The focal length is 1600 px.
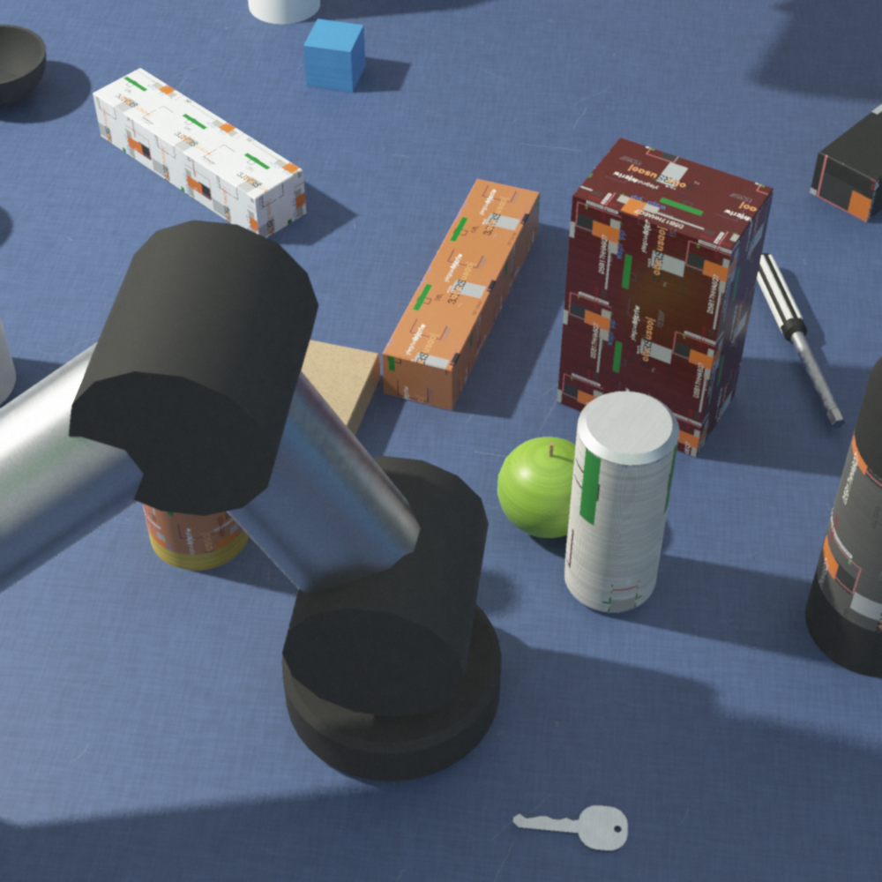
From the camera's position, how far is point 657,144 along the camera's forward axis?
1.219 m

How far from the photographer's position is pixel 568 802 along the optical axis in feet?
2.743

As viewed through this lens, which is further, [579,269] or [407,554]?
[579,269]

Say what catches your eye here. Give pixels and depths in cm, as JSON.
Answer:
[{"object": "box", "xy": [200, 153], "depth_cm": 114.5}, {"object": "can", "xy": [619, 499], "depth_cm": 84.2}]

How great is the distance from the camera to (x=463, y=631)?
779 millimetres

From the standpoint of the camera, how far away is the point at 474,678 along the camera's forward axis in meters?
0.847

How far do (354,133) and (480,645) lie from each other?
511 millimetres

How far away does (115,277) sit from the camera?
111.6cm

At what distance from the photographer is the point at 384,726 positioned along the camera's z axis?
82.7 cm

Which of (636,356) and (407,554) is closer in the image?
(407,554)

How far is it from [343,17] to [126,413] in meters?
0.750

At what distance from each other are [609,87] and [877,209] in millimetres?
241

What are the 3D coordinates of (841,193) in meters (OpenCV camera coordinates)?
(0.289, -0.178, 1.156)

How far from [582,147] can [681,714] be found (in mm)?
507

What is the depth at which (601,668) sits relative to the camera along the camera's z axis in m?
0.893

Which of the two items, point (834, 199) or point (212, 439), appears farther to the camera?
point (834, 199)

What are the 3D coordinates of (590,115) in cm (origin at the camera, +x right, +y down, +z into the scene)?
(11.6, -25.3, 124.4)

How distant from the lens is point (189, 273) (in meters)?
0.692
